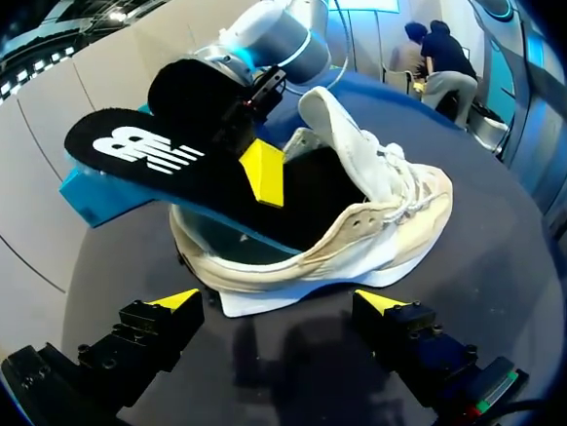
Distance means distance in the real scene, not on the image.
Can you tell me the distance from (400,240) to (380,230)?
3.3 centimetres

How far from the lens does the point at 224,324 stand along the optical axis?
0.594 ft

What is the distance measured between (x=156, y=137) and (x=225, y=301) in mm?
149

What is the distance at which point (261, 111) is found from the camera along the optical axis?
164 mm

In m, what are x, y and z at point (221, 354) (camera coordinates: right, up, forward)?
(-0.059, -0.138, 0.160)

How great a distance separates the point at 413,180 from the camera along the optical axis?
152 mm

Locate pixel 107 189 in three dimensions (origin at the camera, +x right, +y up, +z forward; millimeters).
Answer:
(-342, 47, 291)

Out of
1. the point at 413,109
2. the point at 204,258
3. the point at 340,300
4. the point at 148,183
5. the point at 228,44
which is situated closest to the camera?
the point at 148,183

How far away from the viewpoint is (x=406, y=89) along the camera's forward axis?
1.377m

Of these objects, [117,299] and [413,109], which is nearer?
[117,299]

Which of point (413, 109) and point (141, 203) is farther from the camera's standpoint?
point (413, 109)

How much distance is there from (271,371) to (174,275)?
166 mm

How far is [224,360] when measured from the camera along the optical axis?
155mm

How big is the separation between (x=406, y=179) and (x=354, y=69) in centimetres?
220.1

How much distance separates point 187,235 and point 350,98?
0.549 metres

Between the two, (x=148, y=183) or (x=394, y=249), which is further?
(x=394, y=249)

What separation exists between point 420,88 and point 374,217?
196.5cm

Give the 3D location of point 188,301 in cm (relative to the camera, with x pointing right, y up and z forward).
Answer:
(-4.9, -4.6, 9.2)

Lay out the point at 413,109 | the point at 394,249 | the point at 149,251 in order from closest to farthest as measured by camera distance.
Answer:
the point at 394,249 < the point at 149,251 < the point at 413,109

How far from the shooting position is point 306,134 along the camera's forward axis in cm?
15.1

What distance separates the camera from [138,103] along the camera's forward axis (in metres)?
1.716

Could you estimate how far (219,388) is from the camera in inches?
5.32

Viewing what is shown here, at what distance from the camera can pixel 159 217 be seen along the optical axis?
1.009 ft
